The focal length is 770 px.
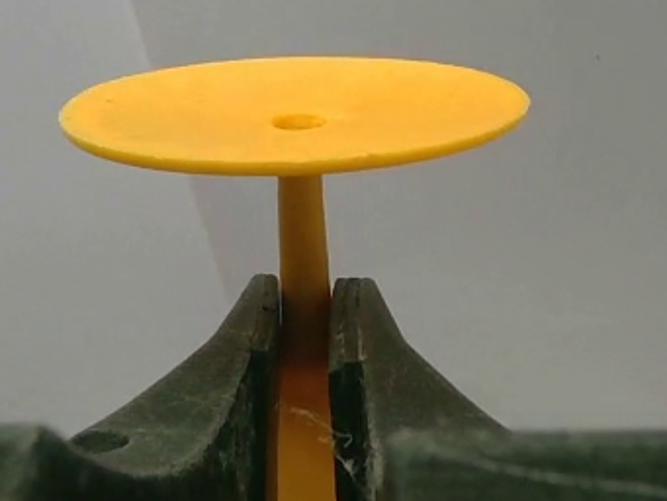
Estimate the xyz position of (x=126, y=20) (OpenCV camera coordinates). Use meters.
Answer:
(-0.261, -0.289, 0.953)

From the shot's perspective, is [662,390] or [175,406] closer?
[175,406]

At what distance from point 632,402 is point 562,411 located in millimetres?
80

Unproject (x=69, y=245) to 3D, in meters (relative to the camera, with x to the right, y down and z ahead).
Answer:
(-0.302, -0.007, 0.888)

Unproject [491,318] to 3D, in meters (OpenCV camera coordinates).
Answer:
(0.170, 0.071, 0.830)

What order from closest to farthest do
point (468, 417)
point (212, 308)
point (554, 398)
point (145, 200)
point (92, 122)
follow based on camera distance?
point (468, 417) → point (92, 122) → point (554, 398) → point (145, 200) → point (212, 308)

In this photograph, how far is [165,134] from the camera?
116 mm

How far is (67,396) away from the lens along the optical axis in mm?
884

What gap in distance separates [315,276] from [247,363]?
3.4cm

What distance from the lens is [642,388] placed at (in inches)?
29.71

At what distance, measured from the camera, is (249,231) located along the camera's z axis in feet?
3.281

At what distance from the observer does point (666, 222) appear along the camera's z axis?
0.675 m

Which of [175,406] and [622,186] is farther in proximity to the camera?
[622,186]

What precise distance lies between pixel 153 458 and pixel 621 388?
772 mm

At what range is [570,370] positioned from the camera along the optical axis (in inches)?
31.43

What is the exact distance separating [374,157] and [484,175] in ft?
2.229

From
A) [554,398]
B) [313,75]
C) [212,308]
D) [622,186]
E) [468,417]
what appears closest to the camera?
[468,417]

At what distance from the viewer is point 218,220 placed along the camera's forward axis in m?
1.022

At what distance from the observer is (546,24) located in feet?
2.194

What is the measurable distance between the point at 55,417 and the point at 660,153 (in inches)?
26.89

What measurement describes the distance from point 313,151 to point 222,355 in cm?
3.1

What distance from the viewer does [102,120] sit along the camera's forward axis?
0.121 meters

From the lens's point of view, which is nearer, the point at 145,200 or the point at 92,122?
the point at 92,122
